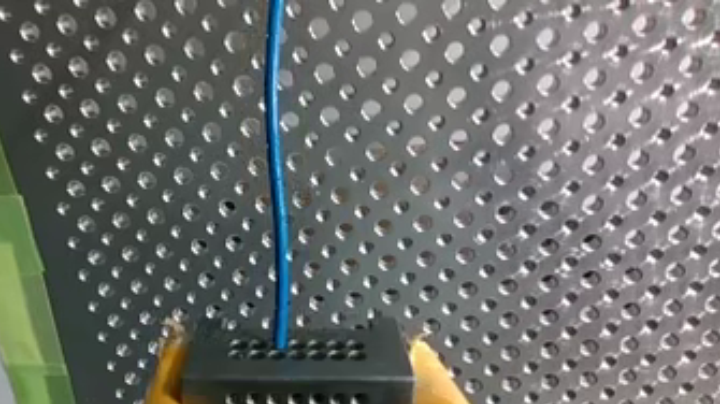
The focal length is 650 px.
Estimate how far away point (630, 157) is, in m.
0.309
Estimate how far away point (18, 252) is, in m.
0.368
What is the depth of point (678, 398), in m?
0.353
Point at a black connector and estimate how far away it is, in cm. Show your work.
Location: (297, 372)
Opposite edges: (183, 374), (411, 374)
Size in pixels = 411 - 183 = 228 px
Physical size: about 4.1 cm
Depth = focal length * physical size / size in pixels = 650 * 4.1 / 228 = 11.7 cm
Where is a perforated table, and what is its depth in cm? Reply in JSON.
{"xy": [525, 215], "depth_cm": 32.3}
